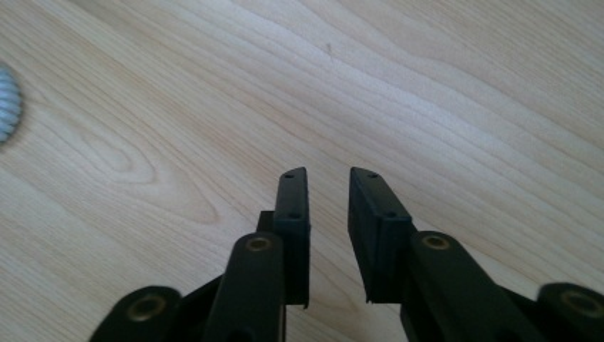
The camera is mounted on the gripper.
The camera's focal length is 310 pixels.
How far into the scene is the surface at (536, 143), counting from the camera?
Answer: Depth: 15.4 centimetres.
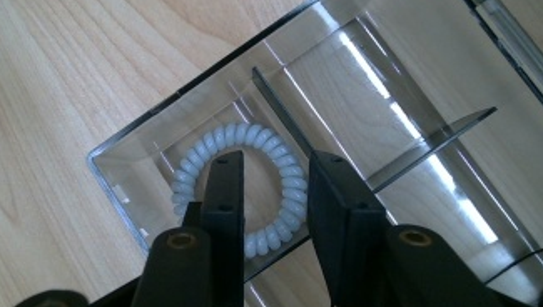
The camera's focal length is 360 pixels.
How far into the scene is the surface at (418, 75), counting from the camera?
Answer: Depth: 15.4 centimetres.
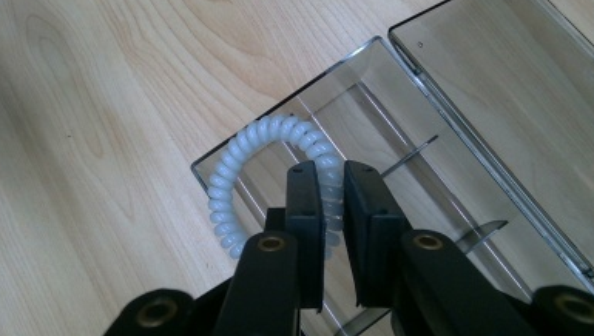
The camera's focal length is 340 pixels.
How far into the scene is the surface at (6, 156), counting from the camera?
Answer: Depth: 23.1 centimetres.
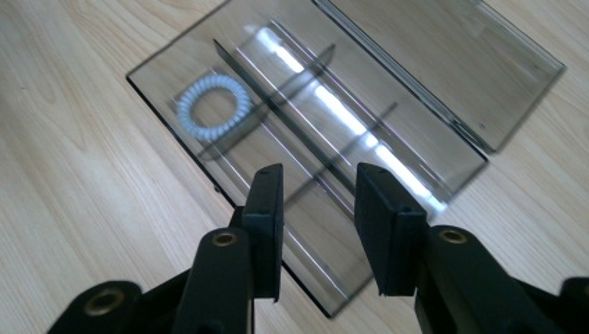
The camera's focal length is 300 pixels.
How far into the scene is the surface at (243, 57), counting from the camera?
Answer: Depth: 23.3 centimetres.
